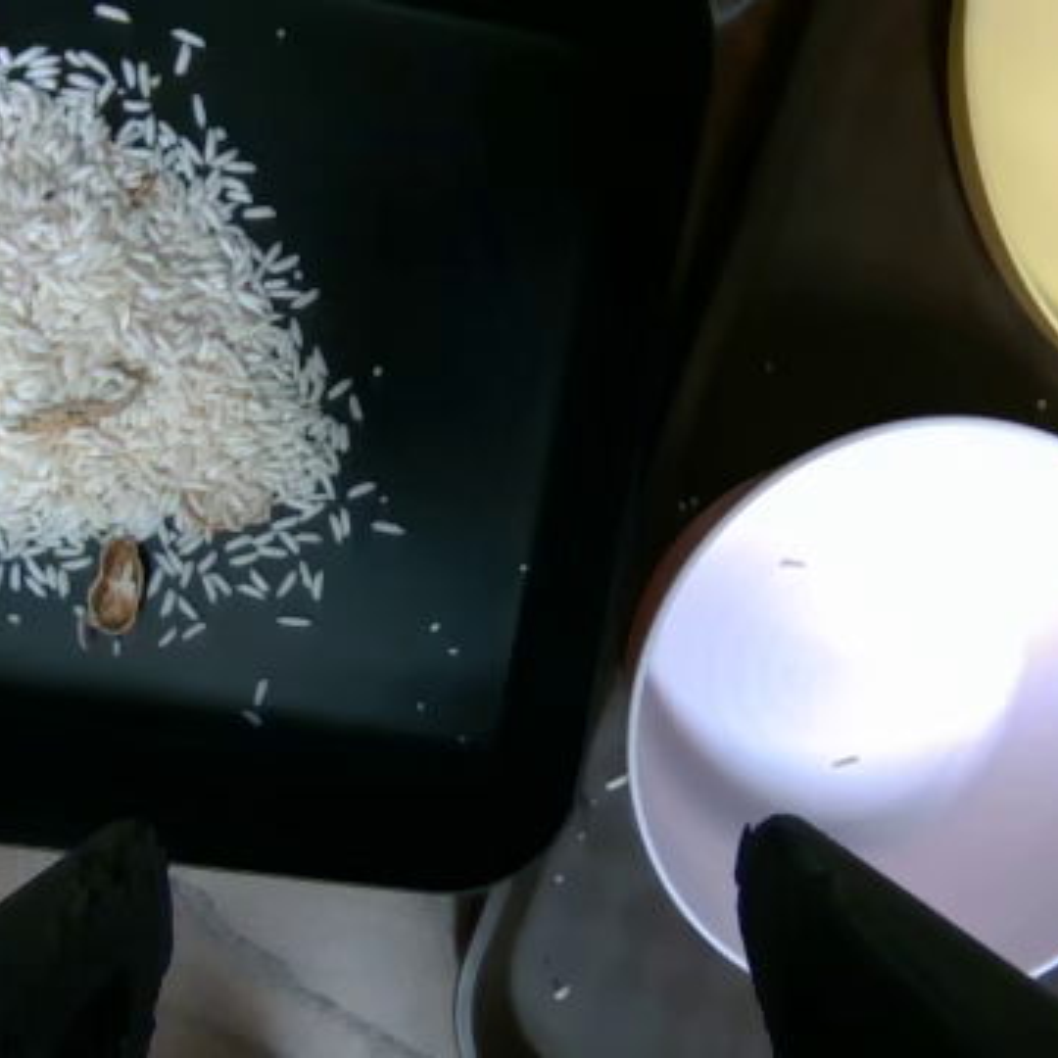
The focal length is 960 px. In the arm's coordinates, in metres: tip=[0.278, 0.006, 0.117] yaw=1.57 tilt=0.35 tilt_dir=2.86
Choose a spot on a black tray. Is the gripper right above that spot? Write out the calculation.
Black tray: at (462, 133)
Going straight down, the gripper lands at: (388, 615)
Error right in the picture ≈ 0.016 m
Error up in the picture ≈ 0.106 m
Picture right, in the arm's axes = (cos(yaw), sin(yaw)) = (cos(1.57), sin(1.57)) = (0.001, 1.000)
Picture up, in the arm's axes = (-sin(yaw), cos(yaw)) = (-1.000, 0.001)
Move = error right · picture right + error up · picture up = 0.016 · (0.001, 1.000) + 0.106 · (-1.000, 0.001) = (-0.106, 0.016) m
New position = tip + move = (0.278, 0.006) + (-0.106, 0.016) = (0.172, 0.022) m
Length of the move = √((-0.106)² + 0.016²) = 0.107 m
Lined up (within 0.02 m)? 0.107 ≥ 0.02, so no
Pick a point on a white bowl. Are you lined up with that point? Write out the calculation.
White bowl: at (927, 656)
Going straight down, the gripper lands at: (388, 615)
Error right in the picture ≈ 0.130 m
Error up in the picture ≈ -0.010 m
Picture right, in the arm's axes = (cos(yaw), sin(yaw)) = (cos(1.57), sin(1.57)) = (0.001, 1.000)
Picture up, in the arm's axes = (-sin(yaw), cos(yaw)) = (-1.000, 0.001)
Move = error right · picture right + error up · picture up = 0.130 · (0.001, 1.000) + (-0.010) · (-1.000, 0.001) = (0.010, 0.130) m
New position = tip + move = (0.278, 0.006) + (0.010, 0.130) = (0.288, 0.136) m
Length of the move = √(0.010² + 0.130²) = 0.130 m
Lined up (within 0.02 m)? 0.130 ≥ 0.02, so no
